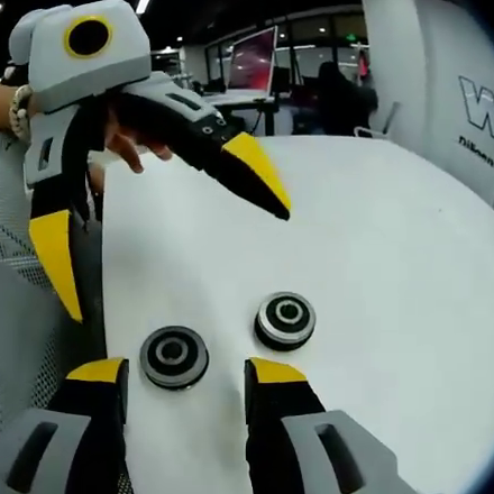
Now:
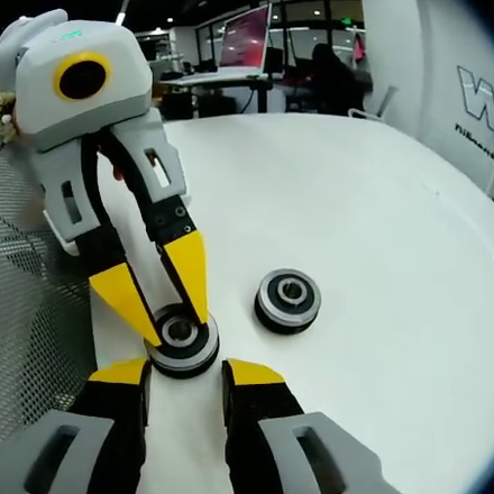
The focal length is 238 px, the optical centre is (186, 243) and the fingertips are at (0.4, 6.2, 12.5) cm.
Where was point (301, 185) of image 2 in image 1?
[304, 209]
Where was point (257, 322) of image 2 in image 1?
[256, 340]
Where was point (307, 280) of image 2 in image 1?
[303, 301]
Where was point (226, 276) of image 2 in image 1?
[229, 298]
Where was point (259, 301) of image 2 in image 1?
[259, 321]
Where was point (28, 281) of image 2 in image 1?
[40, 296]
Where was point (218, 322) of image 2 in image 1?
[219, 339]
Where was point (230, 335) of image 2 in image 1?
[231, 350]
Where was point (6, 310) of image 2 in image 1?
[20, 324]
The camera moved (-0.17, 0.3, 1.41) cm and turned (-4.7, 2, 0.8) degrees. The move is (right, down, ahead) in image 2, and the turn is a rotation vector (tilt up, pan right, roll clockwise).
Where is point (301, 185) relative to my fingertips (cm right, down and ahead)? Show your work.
In image 1: (304, 209)
Lens distortion: too large to triangulate
Depth ≈ 26.6 cm
Right of the camera ≈ 14.4 cm
Down from the camera ≈ -7.2 cm
From the fingertips = (right, down, depth) − fingertips = (14.4, -7.2, 26.6) − (0.4, 6.2, 12.5) = (14.0, -13.4, 14.1) cm
Would the fingertips close on that exact spot? no
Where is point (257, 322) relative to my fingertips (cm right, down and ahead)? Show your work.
In image 1: (256, 340)
Lens distortion: too large to triangulate
Depth ≈ 14.3 cm
Right of the camera ≈ 4.6 cm
Down from the camera ≈ 5.2 cm
From the fingertips = (right, down, depth) − fingertips = (4.6, 5.2, 14.3) − (0.4, 6.2, 12.5) = (4.2, -1.0, 1.8) cm
Would the fingertips close on that exact spot? no
